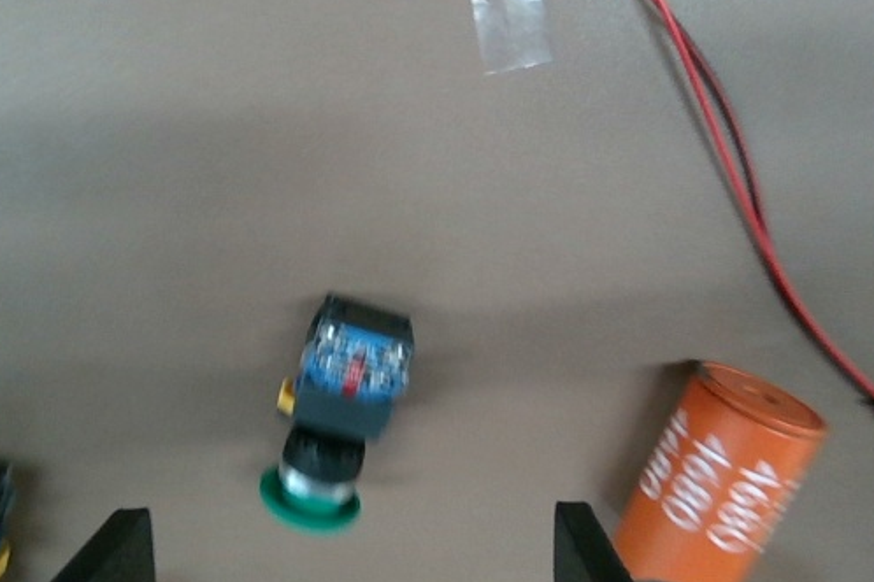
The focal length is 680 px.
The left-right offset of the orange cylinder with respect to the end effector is 12.4cm to the right.
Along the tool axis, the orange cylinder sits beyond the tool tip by 6.3cm.
